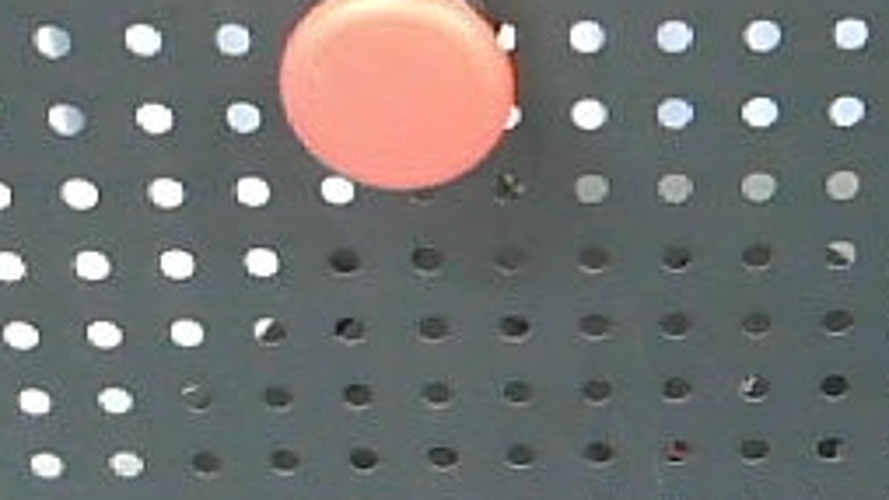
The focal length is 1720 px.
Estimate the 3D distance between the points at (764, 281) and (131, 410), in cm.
12.9
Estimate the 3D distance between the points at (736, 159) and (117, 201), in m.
0.116
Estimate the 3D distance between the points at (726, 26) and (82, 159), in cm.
12.2
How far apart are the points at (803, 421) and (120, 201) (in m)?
0.140
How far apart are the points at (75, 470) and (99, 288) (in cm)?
4.5
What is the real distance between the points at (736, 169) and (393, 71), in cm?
7.1
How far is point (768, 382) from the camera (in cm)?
34.4
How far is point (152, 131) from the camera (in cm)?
31.6
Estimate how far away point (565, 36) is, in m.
0.309
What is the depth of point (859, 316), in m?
0.336
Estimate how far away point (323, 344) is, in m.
0.336
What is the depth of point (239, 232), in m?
0.325
